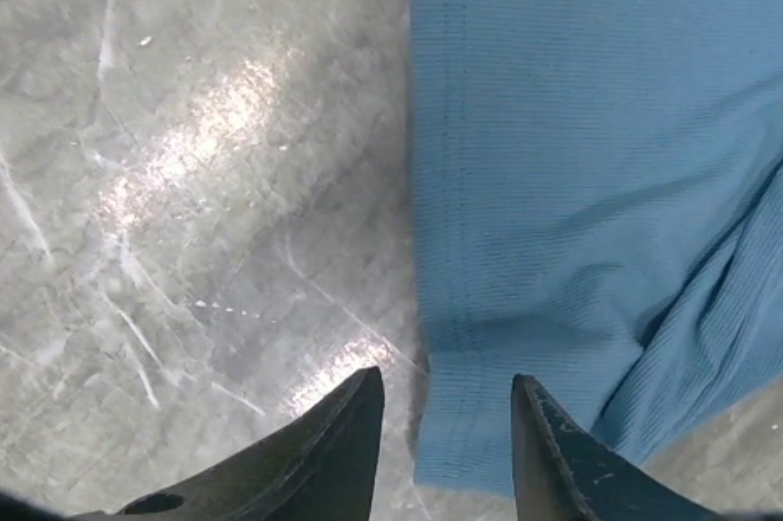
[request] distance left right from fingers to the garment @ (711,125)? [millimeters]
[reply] right: 84 millimeters
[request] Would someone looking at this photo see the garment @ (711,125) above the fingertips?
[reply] yes
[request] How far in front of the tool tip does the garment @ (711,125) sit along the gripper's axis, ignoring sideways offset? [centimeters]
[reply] 10.4 centimeters
